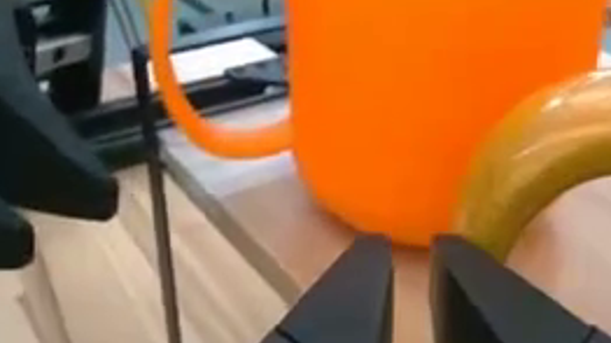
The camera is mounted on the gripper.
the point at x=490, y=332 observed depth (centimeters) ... 8.0
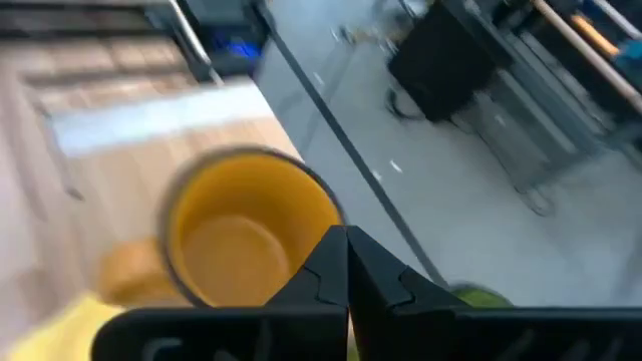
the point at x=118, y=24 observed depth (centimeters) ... 50.3
